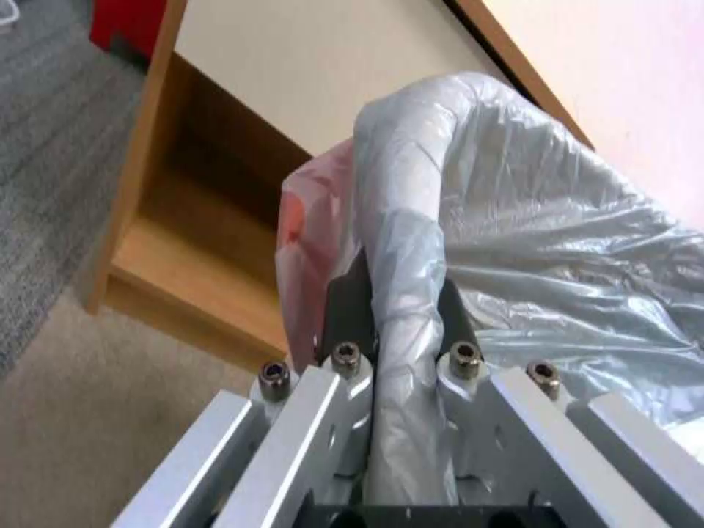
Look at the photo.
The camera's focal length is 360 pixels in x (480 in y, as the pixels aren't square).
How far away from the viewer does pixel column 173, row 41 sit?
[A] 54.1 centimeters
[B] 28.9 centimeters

B

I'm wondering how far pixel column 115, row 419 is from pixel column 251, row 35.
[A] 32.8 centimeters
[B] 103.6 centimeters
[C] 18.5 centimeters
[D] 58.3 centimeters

A

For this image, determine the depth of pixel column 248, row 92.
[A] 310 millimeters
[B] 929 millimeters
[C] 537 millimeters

A

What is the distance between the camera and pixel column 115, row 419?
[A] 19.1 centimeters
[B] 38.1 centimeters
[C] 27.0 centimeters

B

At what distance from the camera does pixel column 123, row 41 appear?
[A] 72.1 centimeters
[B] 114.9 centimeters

A

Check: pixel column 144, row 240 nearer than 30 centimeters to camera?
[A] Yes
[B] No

B

